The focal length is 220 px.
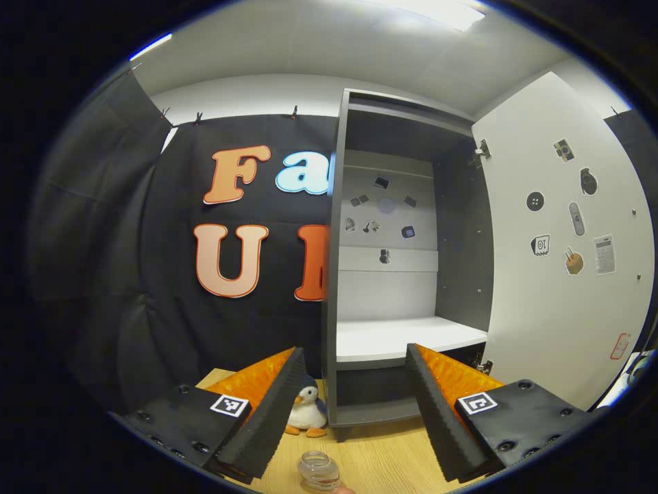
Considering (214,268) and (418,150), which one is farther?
(214,268)

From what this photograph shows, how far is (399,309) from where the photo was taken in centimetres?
60.6

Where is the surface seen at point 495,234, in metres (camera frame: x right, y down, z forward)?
(0.353, -0.032, 0.367)

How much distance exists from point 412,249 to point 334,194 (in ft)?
1.290

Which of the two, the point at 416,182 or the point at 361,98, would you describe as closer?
the point at 361,98

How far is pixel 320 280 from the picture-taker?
73.4 cm

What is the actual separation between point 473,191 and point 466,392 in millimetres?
549

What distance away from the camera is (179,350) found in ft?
2.209

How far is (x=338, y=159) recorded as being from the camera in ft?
1.124

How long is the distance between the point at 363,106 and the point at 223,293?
79.1 centimetres

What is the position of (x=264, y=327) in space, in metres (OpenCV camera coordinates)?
(-0.240, 0.327, 0.721)

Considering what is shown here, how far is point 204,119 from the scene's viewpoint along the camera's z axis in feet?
2.723

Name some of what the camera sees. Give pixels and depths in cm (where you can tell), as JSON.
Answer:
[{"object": "desk", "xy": [388, 453]}, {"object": "bottle", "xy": [318, 471]}, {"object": "toy penguin", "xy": [308, 410], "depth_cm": 37.4}]

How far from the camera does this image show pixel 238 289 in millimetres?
726

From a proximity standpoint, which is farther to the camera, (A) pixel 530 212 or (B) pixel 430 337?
(B) pixel 430 337

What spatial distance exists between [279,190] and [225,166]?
0.954 feet

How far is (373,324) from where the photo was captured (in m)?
0.535

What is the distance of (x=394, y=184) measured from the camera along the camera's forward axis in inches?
25.92
